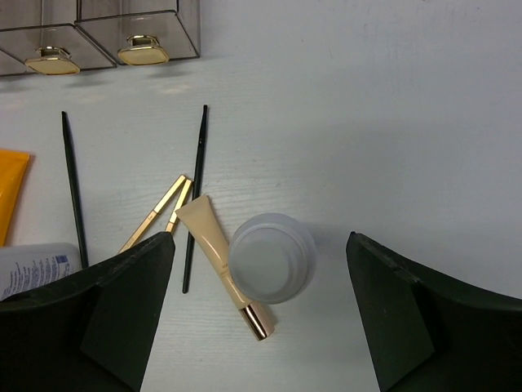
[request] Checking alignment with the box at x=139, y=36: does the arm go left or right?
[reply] left
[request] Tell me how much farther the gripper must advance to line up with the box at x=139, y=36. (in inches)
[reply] ~7.1 in
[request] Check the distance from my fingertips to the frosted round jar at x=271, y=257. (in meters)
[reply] ~0.031 m
